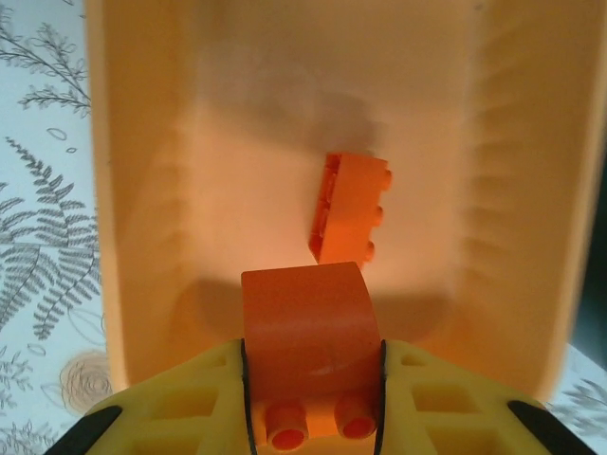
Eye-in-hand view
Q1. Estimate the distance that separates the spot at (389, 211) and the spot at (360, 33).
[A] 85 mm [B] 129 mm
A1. A

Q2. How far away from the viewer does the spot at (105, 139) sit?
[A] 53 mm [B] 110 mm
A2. B

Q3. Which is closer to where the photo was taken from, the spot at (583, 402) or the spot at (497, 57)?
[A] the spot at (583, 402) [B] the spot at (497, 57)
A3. B

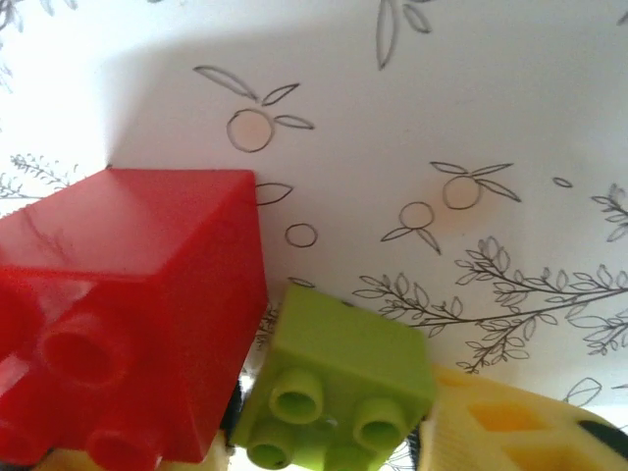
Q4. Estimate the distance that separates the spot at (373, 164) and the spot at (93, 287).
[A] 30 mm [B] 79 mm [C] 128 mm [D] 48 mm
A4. D

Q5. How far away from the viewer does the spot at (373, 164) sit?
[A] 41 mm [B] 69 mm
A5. B

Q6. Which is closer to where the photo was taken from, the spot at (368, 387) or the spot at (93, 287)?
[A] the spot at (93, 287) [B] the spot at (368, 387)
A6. A

